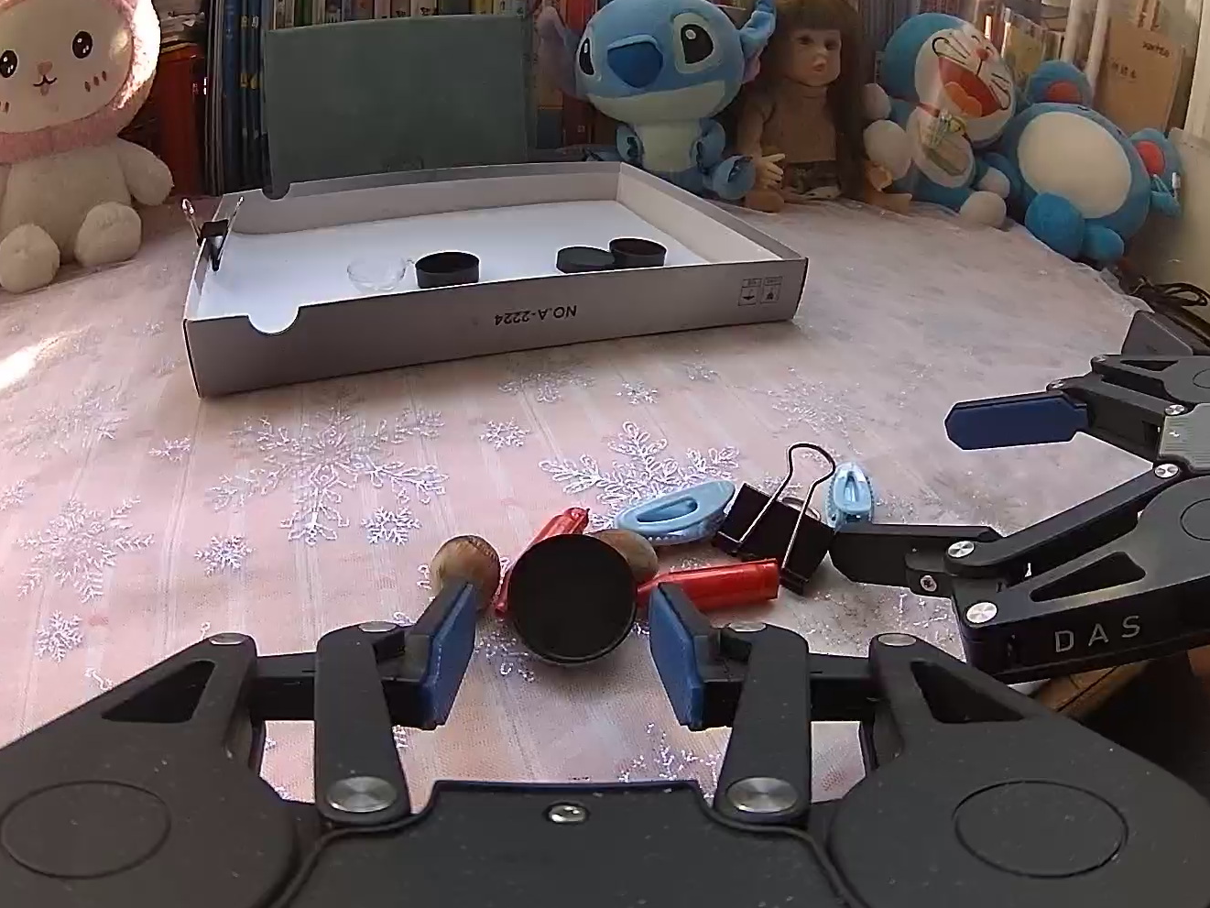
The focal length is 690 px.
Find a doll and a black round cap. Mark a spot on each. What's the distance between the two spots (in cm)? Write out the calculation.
Doll: pixel (801, 115), depth ~ 57.3 cm
Black round cap: pixel (572, 591), depth ~ 16.9 cm
Difference across the image ~ 40.4 cm
Depth difference = 57.3 - 16.9 = 40.4 cm
Straight-line distance = sqrt(difference across the image**2 + depth difference**2) = sqrt(40.4**2 + 40.4**2) = 57.1 cm
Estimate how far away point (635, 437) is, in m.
0.253
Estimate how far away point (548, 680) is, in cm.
16.4
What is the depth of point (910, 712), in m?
0.071
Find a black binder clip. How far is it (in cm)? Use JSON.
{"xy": [212, 232], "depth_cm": 33.0}
